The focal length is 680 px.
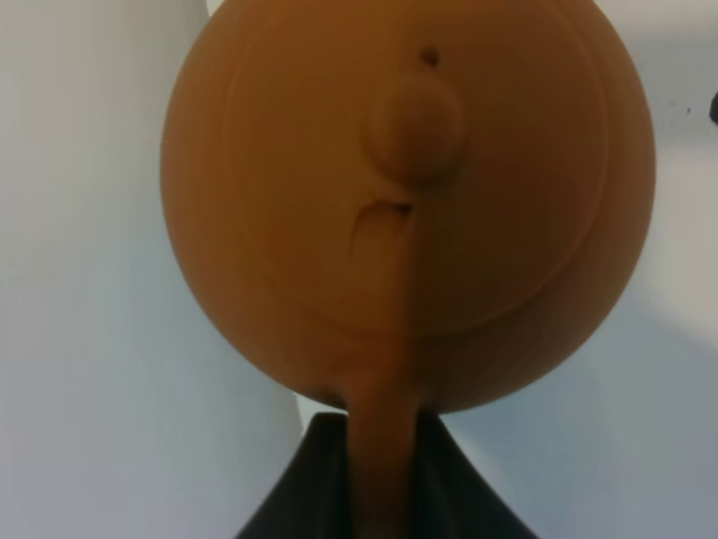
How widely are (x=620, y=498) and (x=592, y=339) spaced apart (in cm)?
5.1

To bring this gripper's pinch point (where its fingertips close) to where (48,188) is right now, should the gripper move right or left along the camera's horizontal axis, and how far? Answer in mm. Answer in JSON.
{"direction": "left", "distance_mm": 137}

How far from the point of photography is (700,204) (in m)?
0.180

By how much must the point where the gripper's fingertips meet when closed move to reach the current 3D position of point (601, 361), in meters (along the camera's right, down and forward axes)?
(0.069, -0.004, 0.085)

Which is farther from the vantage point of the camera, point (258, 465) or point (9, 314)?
point (258, 465)

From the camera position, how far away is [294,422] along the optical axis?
33.7cm

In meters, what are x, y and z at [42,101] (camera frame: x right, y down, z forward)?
(-0.135, -0.072, 0.287)

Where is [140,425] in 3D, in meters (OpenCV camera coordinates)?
(-0.107, 0.072, 0.327)

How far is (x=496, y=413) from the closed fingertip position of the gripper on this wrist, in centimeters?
12.7

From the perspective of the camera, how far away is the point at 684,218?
0.183 meters

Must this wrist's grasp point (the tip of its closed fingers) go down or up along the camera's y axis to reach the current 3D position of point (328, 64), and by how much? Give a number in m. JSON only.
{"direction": "up", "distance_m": 0.060}

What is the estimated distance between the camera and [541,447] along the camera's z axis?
0.231 m

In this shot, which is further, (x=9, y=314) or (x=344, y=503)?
(x=9, y=314)

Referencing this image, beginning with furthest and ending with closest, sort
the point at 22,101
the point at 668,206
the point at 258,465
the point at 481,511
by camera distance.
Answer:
the point at 258,465
the point at 22,101
the point at 668,206
the point at 481,511

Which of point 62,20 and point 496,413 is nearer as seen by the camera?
point 496,413

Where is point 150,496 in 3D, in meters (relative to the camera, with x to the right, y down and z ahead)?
(-0.105, 0.109, 0.336)

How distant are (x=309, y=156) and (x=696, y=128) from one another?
0.408ft

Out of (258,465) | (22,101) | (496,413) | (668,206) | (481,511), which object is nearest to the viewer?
(481,511)

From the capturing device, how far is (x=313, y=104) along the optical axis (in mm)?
97

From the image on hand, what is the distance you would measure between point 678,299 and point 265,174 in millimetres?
137

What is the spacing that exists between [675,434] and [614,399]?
1.9cm

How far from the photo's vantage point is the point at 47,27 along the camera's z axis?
0.288 m

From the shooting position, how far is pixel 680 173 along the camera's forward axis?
0.596 ft

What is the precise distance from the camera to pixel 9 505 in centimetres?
31.1

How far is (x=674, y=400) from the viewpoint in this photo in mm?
196

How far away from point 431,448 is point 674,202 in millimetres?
118

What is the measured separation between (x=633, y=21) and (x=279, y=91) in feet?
0.411
